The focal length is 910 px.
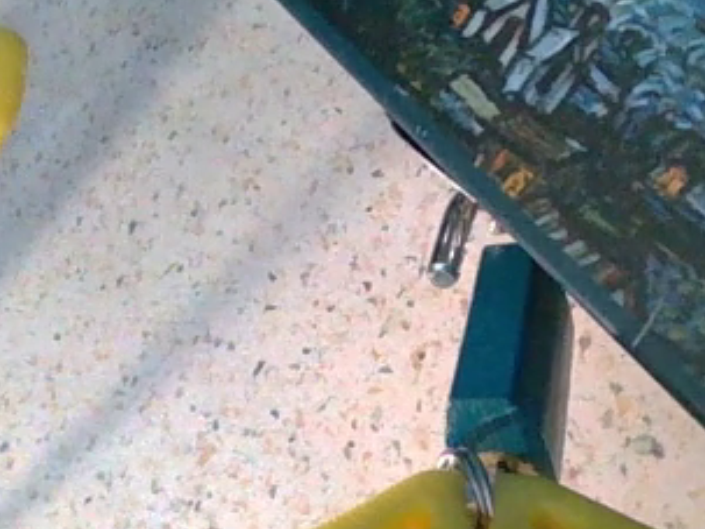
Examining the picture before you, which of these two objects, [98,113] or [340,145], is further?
[98,113]

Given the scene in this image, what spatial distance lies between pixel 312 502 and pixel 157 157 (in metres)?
0.118

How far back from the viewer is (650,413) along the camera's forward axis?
6.04 inches

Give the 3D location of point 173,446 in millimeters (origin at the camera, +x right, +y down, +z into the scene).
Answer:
(-43, 43, 233)

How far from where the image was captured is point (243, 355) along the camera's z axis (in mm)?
225

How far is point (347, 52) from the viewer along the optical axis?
112mm

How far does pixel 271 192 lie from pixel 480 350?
5.59 inches

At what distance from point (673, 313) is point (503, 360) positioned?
0.074 feet

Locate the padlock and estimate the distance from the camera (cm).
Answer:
(513, 348), 9.6 cm

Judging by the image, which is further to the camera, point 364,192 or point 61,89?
point 61,89

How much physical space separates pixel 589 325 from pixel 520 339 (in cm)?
7.3

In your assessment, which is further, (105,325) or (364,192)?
(105,325)

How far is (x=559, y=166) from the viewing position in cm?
8.8

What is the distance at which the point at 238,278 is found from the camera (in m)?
0.234

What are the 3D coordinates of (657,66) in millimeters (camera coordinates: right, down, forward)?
(29, -19, 84)

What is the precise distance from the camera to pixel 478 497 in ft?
0.282

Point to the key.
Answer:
[473,492]

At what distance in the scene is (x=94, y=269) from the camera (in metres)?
0.277

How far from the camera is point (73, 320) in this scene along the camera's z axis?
0.907 ft
